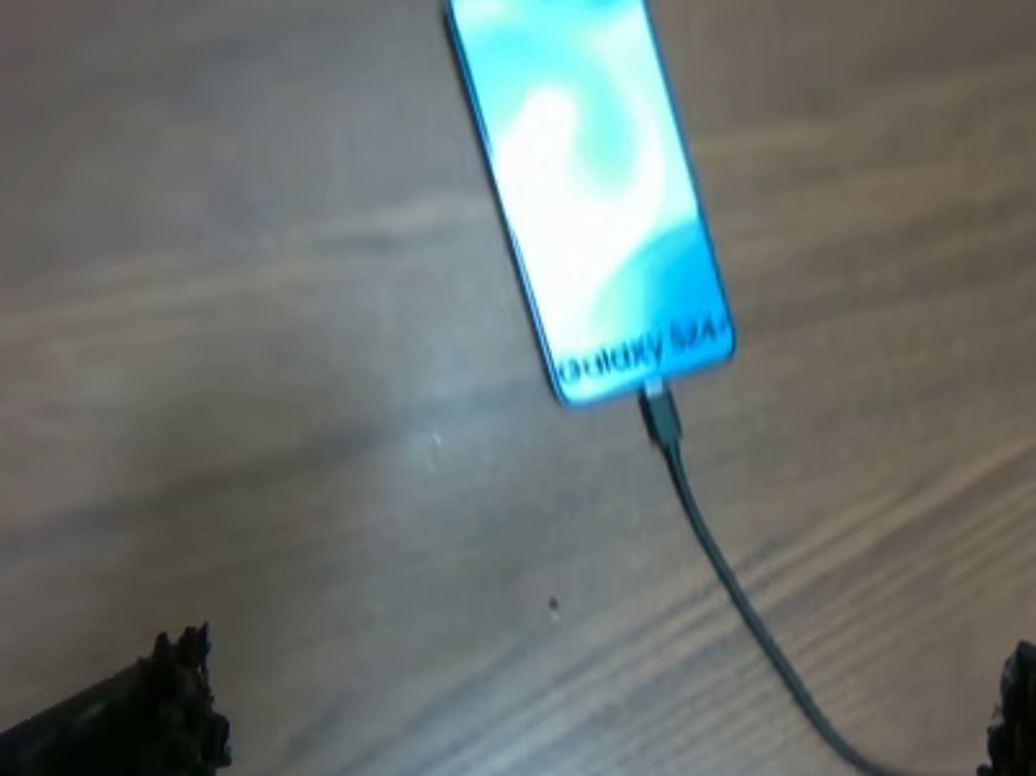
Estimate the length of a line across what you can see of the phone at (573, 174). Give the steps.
Real span ≈ 7.4 cm
Opposite edges: (498, 195), (685, 144)
Span in the image = √((685 - 498)² + (195 - 144)²) = 194 px
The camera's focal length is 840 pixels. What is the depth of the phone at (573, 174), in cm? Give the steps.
Distance = focal length × real span / span in the image = 840 × 7.4 / 194 = 32.0 cm
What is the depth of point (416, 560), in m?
0.301
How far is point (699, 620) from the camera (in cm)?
33.3
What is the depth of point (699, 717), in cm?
33.3
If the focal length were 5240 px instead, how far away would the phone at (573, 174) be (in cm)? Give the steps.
Distance = focal length × real span / span in the image = 5240 × 7.4 / 194 = 199.9 cm
